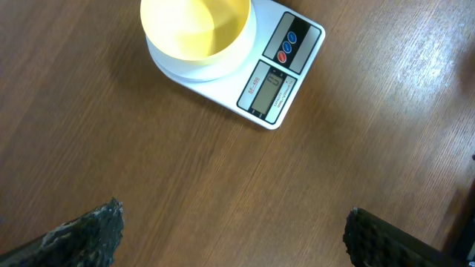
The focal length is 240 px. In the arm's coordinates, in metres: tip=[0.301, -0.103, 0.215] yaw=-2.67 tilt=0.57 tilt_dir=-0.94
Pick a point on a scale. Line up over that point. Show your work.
Scale: pixel (251, 82)
Going straight down, the gripper lands at: (254, 176)
Error right in the image ≈ -0.004 m
Error up in the image ≈ 0.121 m
Image right, in the arm's axes = (cos(yaw), sin(yaw)) = (cos(-2.67), sin(-2.67)) = (-0.891, -0.454)
Image up, in the arm's axes = (-sin(yaw), cos(yaw)) = (0.454, -0.891)
Move = error right · image right + error up · image up = -0.004 · (-0.891, -0.454) + 0.121 · (0.454, -0.891) = (0.058, -0.106) m
Target = tip + move = (0.301, -0.103) + (0.058, -0.106) = (0.359, -0.209) m
Distance to move = √(0.058² + (-0.106)²) = 0.121 m
Lined up already (within 0.02 m)? 0.121 ≥ 0.02, so no
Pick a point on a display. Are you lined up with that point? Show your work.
Display: pixel (272, 82)
Going straight down, the gripper lands at: (254, 176)
Error right in the image ≈ 0.024 m
Error up in the image ≈ 0.121 m
Image right, in the arm's axes = (cos(yaw), sin(yaw)) = (cos(-2.67), sin(-2.67)) = (-0.891, -0.454)
Image up, in the arm's axes = (-sin(yaw), cos(yaw)) = (0.454, -0.891)
Move = error right · image right + error up · image up = 0.024 · (-0.891, -0.454) + 0.121 · (0.454, -0.891) = (0.034, -0.119) m
Target = tip + move = (0.301, -0.103) + (0.034, -0.119) = (0.335, -0.222) m
Distance to move = √(0.034² + (-0.119)²) = 0.124 m
Lined up (within 0.02 m)? 0.124 ≥ 0.02, so no
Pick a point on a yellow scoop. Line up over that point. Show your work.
Yellow scoop: pixel (191, 27)
Going straight down, the gripper lands at: (254, 176)
Error right in the image ≈ -0.077 m
Error up in the image ≈ 0.186 m
Image right, in the arm's axes = (cos(yaw), sin(yaw)) = (cos(-2.67), sin(-2.67)) = (-0.891, -0.454)
Image up, in the arm's axes = (-sin(yaw), cos(yaw)) = (0.454, -0.891)
Move = error right · image right + error up · image up = -0.077 · (-0.891, -0.454) + 0.186 · (0.454, -0.891) = (0.153, -0.131) m
Target = tip + move = (0.301, -0.103) + (0.153, -0.131) = (0.454, -0.234) m
Distance to move = √(0.153² + (-0.131)²) = 0.201 m
Lined up already (within 0.02 m)? 0.201 ≥ 0.02, so no
